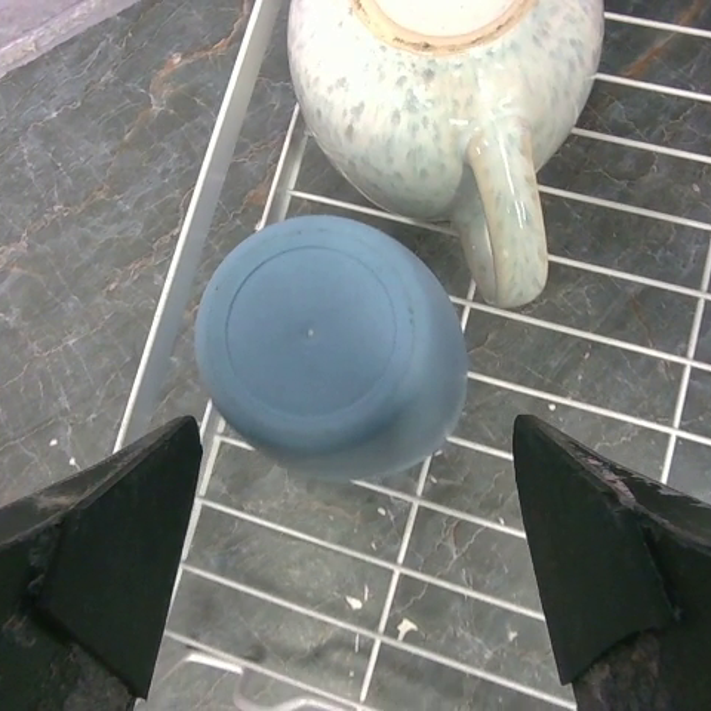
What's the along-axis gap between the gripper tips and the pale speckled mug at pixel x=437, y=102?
6.8 cm.
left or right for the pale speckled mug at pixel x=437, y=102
Right.
